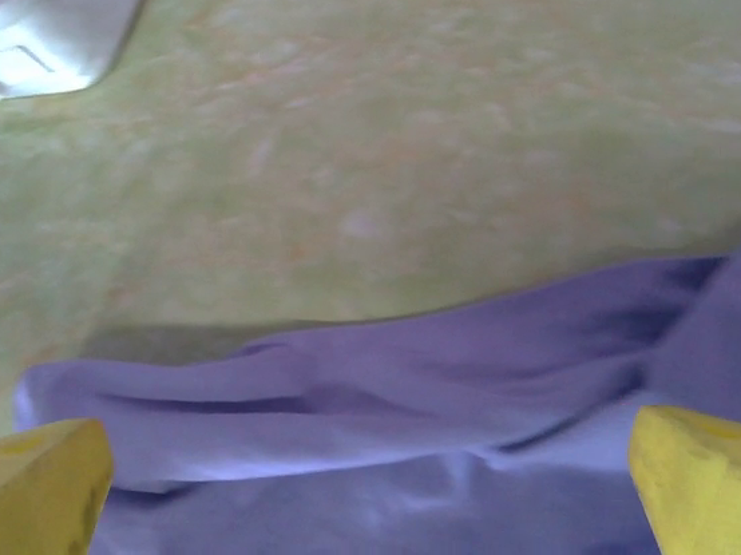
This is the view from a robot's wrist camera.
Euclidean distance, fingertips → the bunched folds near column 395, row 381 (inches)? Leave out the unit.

7.3

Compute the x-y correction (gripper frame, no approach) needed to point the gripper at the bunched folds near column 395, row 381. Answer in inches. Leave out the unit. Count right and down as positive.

[0.7, 4.4]

